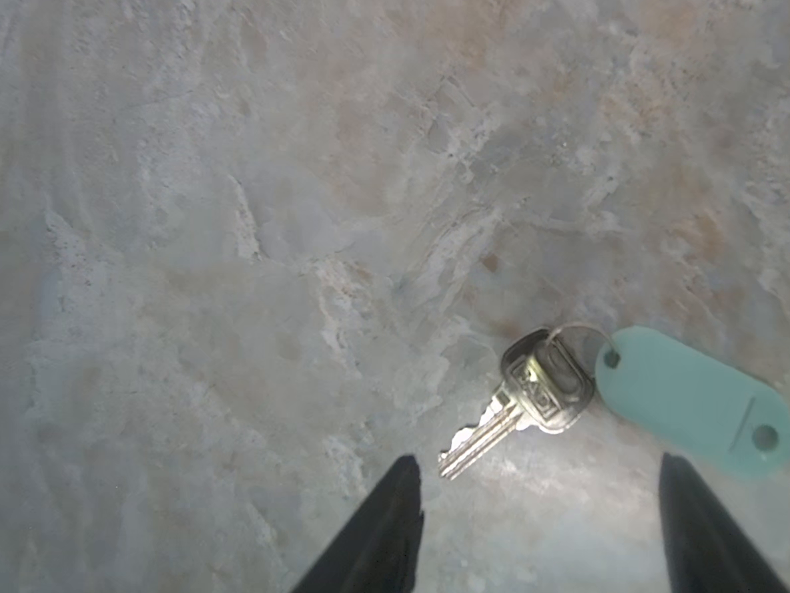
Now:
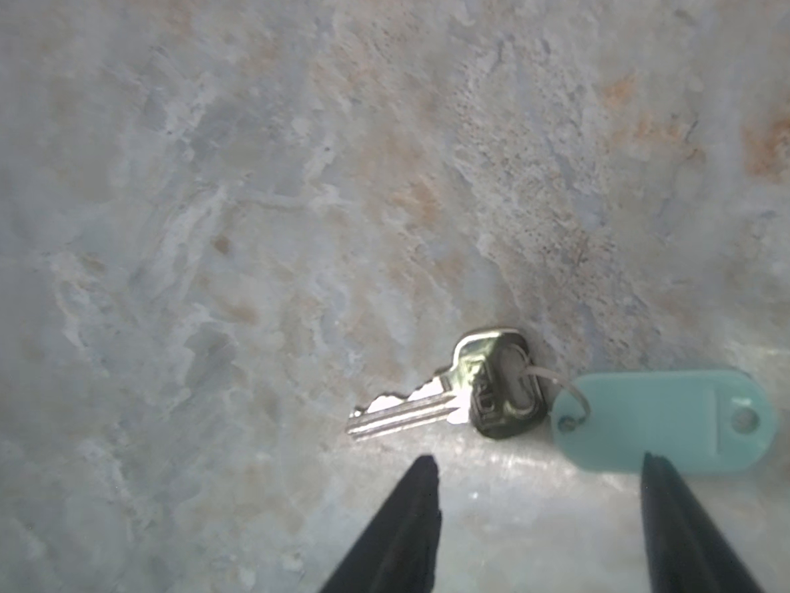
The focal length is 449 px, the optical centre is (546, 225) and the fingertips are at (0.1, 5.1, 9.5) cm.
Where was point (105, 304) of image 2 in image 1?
[366, 311]
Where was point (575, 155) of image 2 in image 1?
out of view
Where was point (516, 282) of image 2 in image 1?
out of view
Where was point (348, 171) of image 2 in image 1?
[630, 200]
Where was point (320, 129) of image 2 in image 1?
[605, 160]
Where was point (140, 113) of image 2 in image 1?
[424, 136]
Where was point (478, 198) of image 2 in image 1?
[766, 234]
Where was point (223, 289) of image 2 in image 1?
[486, 304]
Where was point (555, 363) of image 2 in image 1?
out of view
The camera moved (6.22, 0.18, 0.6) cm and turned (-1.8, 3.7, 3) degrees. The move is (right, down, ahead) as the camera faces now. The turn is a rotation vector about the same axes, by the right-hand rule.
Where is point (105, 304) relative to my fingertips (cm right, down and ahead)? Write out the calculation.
Same point in image 1: (366, 311)
Lens distortion: small
Corrected for the turn = (366, 311) rotated by (1.8, -3.7, -3) degrees = (337, 309)
Disparity in x = 337 − 105 = 232 px
Pixels from centre = 337 − 546 = -209 px
Depth = (focal length × move right − pixels from centre × move ahead) / disparity = (449 × 6.22 − (-209) × 0.6) / 232 = (2792.78 − (-125.4)) / 232 = 2918.18 / 232 = 12.6 cm
Right of the camera = (x − centre x) × depth / focal length = (105 − 546) × 12.6 / 449 = -12.4 cm
Down from the camera = (y − centre y) × depth / focal length = (304 − 225) × 12.6 / 449 = 2.2 cm
Offset = (right, down, depth) − fingertips = (-12.4, 2.2, 12.6) − (0.1, 5.1, 9.5) = (-12.5, -2.9, 3.1) cm
If I closed now, would that point be between the fingertips? no
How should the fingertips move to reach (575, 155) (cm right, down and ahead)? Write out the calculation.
Same point in image 1: out of view, so can't triangulate
Estimated depth ≈ 10.1 cm
Right of the camera = (x − centre x) × depth / focal length = (575 − 546) × 10.1 / 449 = 0.7 cm
Down from the camera = (y − centre y) × depth / focal length = (155 − 225) × 10.1 / 449 = -1.6 cm
Offset = (right, down, depth) − fingertips = (0.7, -1.6, 10.1) − (0.1, 5.1, 9.5) = (0.6, -6.7, 0.6) cm
If I closed now, would that point be between the fingertips? no
